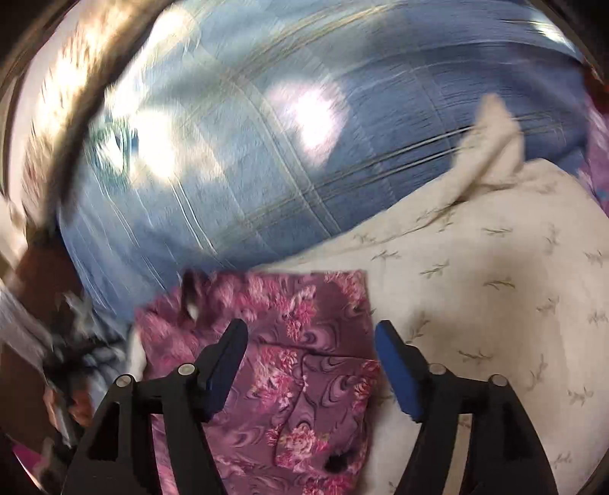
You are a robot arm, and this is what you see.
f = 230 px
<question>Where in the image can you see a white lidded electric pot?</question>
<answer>I can't spot any white lidded electric pot.</answer>
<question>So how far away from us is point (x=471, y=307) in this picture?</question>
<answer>5.5 inches.</answer>
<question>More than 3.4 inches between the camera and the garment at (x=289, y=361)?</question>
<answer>Yep.</answer>
